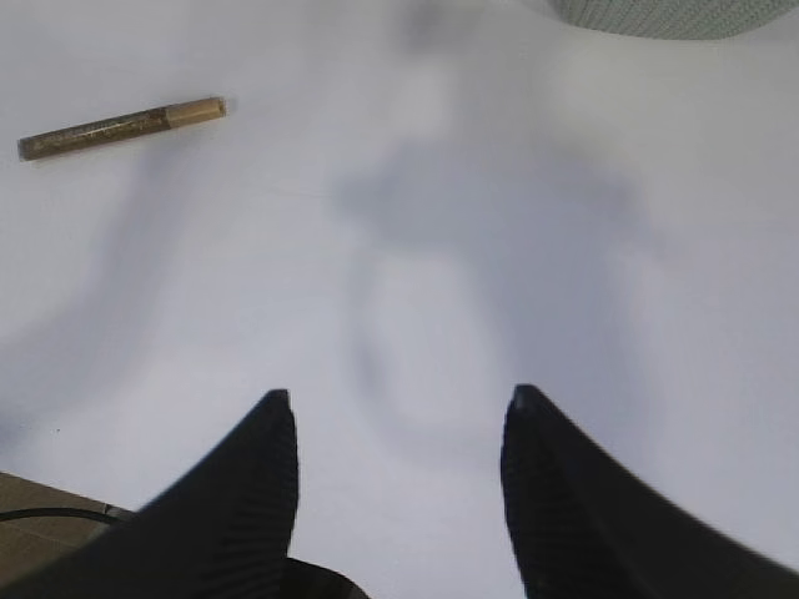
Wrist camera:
Operator: How far off is the gold glue pen located at (122, 129) from the hand's fingertips (inches)?
Robot: Roughly 12.7 inches.
